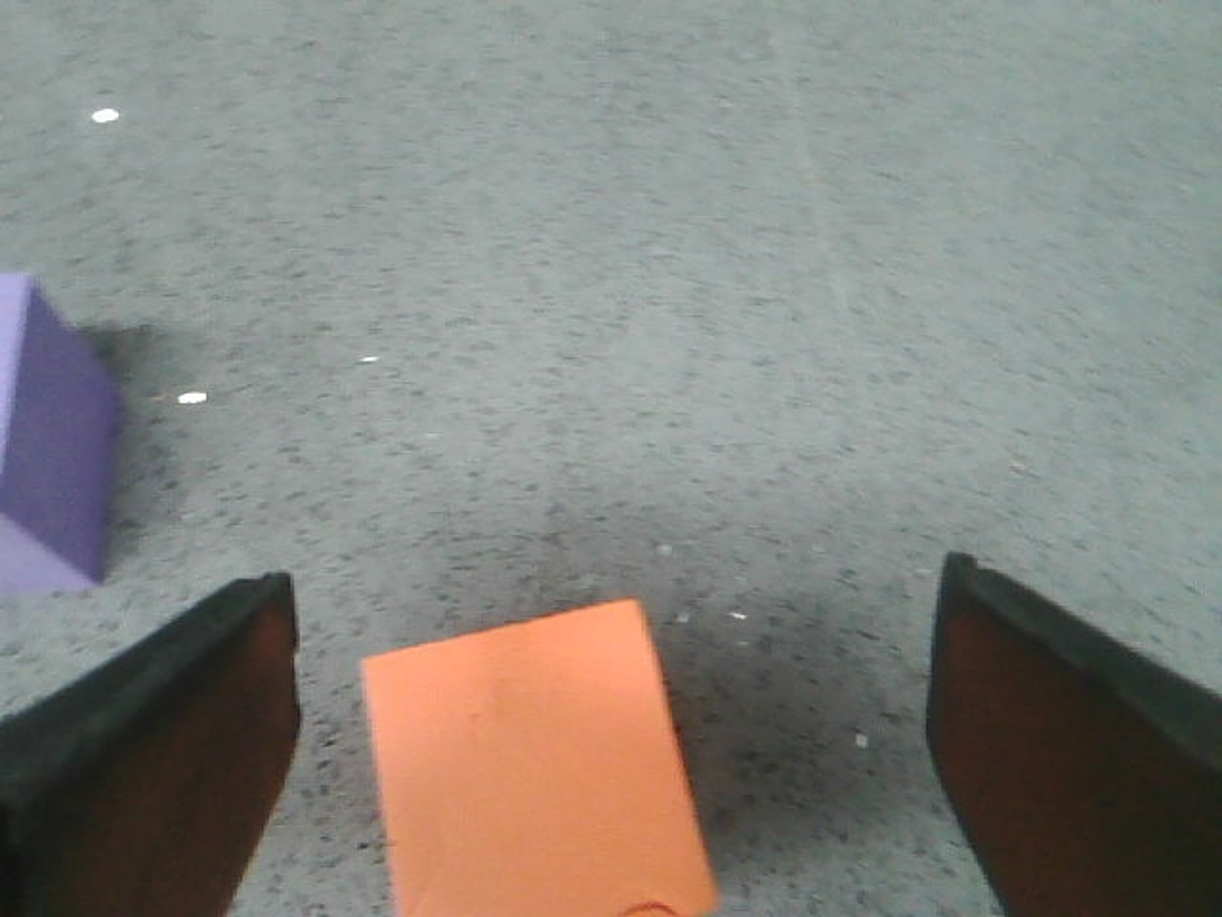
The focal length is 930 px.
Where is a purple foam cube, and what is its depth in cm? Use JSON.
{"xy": [50, 461], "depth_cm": 22.4}
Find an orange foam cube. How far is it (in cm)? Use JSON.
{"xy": [531, 761], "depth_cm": 18.5}
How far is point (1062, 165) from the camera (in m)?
0.36
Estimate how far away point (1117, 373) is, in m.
0.32
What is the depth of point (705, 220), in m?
0.33
